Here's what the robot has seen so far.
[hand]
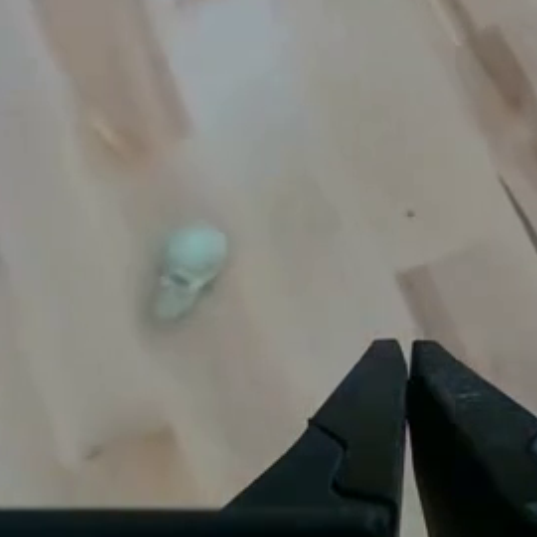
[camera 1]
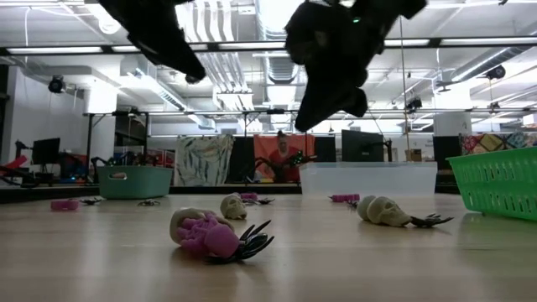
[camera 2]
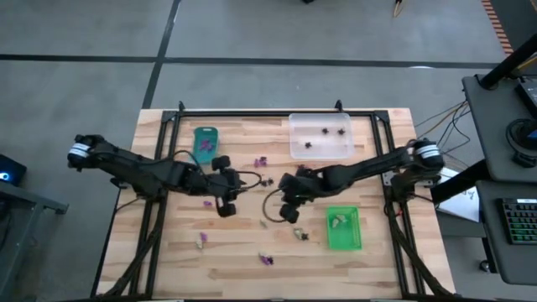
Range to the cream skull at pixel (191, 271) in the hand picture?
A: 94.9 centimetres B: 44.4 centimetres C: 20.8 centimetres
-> C
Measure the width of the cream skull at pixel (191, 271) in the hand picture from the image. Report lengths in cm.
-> 1.8 centimetres.
